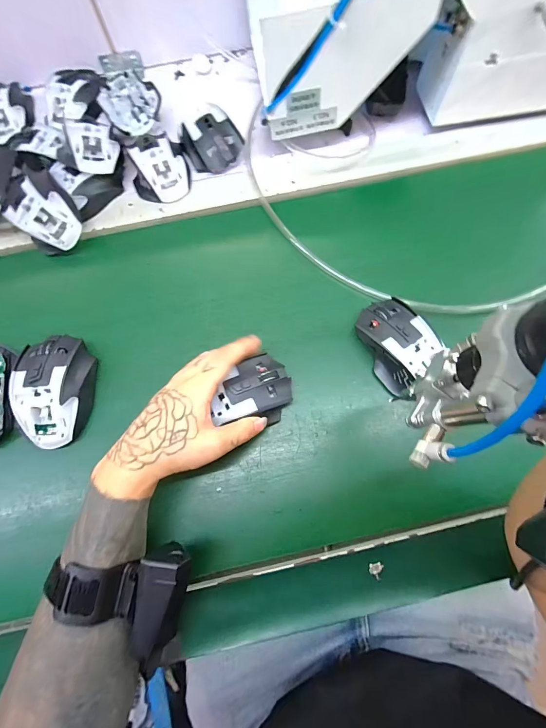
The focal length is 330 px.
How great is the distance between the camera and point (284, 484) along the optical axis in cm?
32.7

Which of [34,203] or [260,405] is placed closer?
[260,405]

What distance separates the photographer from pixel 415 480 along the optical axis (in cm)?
33.2

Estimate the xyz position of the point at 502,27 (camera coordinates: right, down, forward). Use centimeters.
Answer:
(22.8, -33.3, 31.7)

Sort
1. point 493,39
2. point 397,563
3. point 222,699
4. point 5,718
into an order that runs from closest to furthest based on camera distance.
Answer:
point 5,718 → point 397,563 → point 493,39 → point 222,699

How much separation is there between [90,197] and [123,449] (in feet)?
1.085

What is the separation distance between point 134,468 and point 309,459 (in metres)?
0.164

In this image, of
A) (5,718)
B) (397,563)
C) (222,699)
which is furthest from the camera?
(222,699)

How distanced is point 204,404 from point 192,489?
0.104 meters

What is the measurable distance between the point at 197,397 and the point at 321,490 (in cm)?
16.0

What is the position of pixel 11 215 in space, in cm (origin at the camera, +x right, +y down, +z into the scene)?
(-30.1, -17.2, 38.1)

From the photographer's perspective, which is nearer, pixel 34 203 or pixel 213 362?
pixel 213 362

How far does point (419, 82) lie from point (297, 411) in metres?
0.478

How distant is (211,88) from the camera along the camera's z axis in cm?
49.3

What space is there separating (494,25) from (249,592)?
594 millimetres

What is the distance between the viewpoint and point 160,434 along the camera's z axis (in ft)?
0.871

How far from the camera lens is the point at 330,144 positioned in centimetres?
45.0

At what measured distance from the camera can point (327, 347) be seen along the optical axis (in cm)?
36.6

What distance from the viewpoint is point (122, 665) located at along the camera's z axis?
0.240 meters

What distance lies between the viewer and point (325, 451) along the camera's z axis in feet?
1.101

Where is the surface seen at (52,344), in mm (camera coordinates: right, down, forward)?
(-233, -20, 351)

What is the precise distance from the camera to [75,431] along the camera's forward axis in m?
0.342
